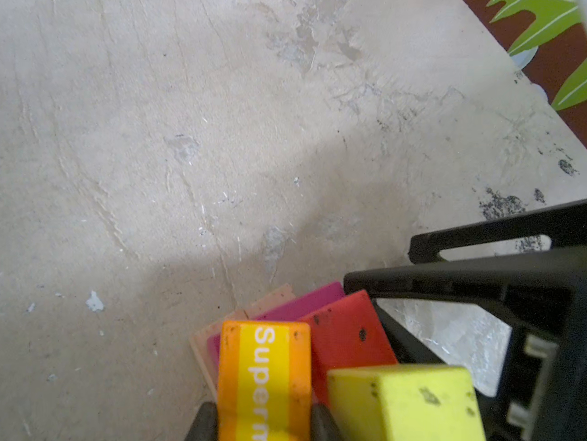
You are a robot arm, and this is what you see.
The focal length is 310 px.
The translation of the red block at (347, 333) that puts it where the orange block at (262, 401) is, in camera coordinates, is 3 cm to the left, 1 cm down and 2 cm back.
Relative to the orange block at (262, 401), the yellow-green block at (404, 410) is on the right in the image.
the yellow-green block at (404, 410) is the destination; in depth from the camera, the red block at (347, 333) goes closer
